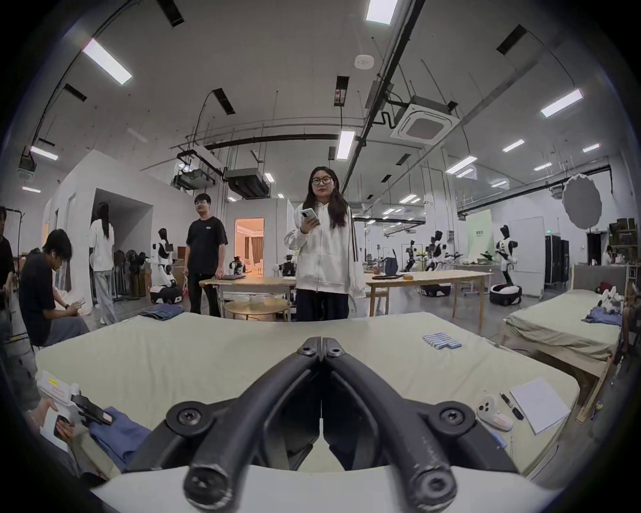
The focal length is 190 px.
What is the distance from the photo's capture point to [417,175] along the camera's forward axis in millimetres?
7444

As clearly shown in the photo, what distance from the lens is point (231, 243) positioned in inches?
253.92

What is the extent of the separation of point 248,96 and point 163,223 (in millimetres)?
4285

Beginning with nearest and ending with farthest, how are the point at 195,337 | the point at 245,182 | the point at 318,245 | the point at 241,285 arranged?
1. the point at 195,337
2. the point at 318,245
3. the point at 241,285
4. the point at 245,182

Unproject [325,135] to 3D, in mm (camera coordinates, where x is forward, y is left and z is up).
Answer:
(3956, -125, 2901)

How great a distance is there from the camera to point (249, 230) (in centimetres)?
683.2

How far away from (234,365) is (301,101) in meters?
6.024

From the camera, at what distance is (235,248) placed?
6.638 meters

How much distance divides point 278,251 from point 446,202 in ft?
21.403

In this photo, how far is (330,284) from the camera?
1.233 m

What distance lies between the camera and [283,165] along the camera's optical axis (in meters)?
8.172

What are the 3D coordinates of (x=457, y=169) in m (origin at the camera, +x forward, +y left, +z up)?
(4.138, -3.909, 2.493)

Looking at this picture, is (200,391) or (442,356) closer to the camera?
(200,391)

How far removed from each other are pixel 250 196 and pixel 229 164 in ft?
4.821

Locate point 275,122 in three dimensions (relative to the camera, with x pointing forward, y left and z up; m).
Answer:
(5.042, 1.449, 4.338)

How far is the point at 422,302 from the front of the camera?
366.0cm

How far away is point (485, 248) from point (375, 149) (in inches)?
221.37

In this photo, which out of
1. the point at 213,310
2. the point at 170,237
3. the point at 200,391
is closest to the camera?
the point at 200,391

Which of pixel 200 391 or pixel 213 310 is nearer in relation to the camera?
pixel 200 391

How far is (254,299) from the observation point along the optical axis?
2142 mm

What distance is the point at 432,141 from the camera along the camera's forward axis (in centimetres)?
296.6

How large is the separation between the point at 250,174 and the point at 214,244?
3.874 m

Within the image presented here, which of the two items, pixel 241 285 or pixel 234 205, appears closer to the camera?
pixel 241 285
